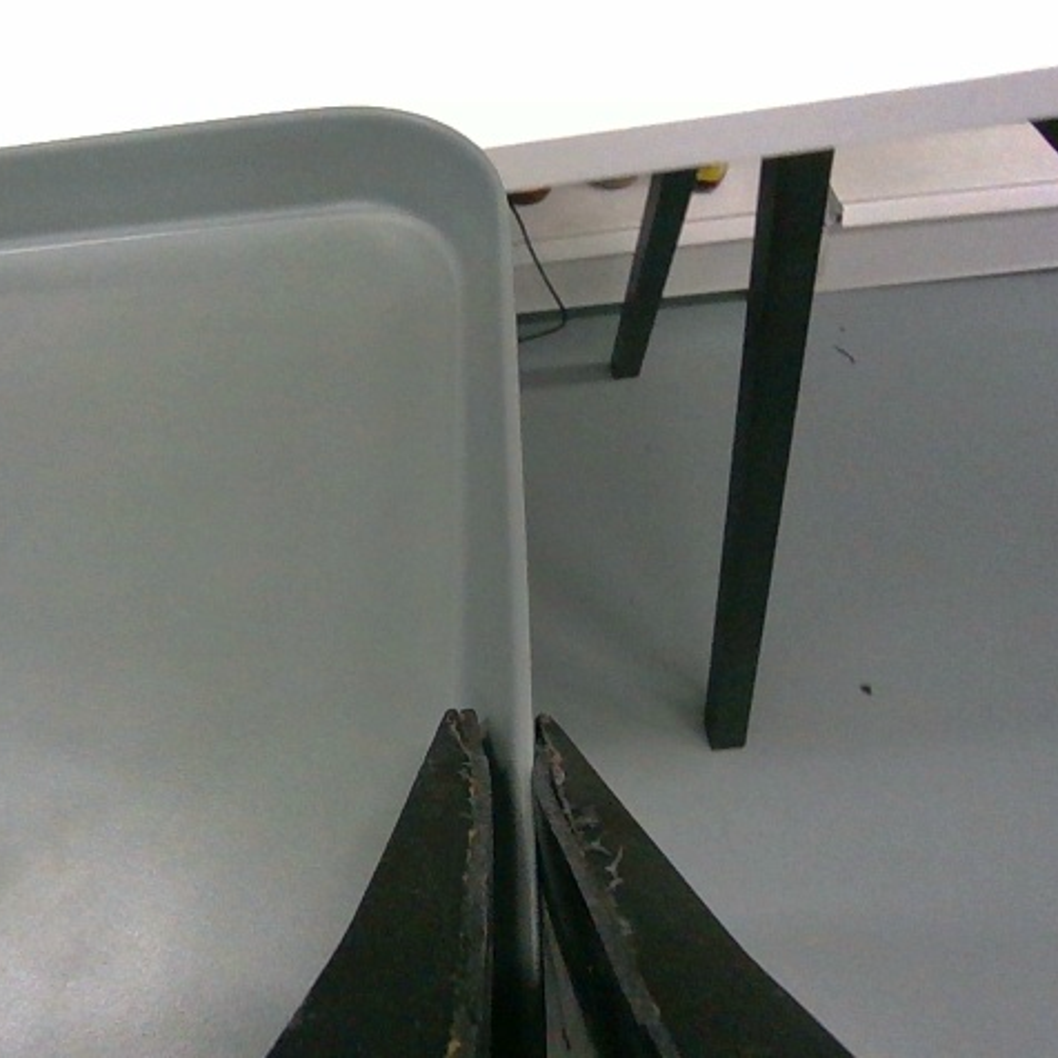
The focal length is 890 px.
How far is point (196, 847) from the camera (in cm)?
10.5
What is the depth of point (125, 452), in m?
0.145
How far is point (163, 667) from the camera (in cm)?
11.9
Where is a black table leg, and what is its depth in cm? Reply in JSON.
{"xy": [794, 192], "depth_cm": 58.4}
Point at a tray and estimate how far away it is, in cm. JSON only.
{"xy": [103, 523], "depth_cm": 13.5}
